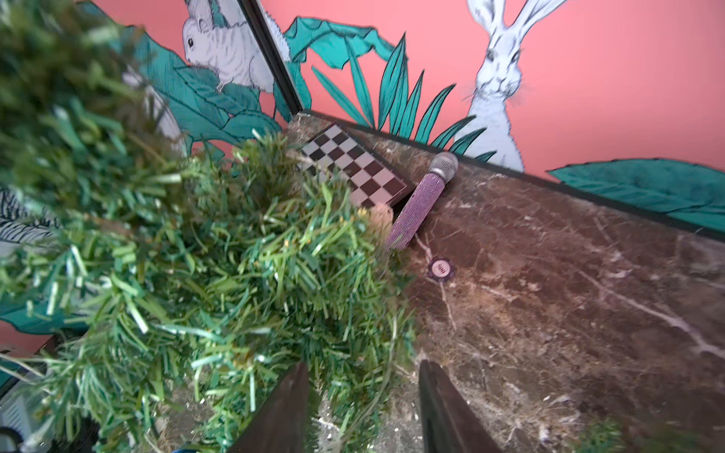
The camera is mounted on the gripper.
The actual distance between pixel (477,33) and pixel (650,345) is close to 44.1 cm.
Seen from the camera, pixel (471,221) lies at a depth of 43.5 cm.
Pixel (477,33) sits 37.1 cm from the camera.
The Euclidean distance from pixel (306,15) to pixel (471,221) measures 50.4 cm.
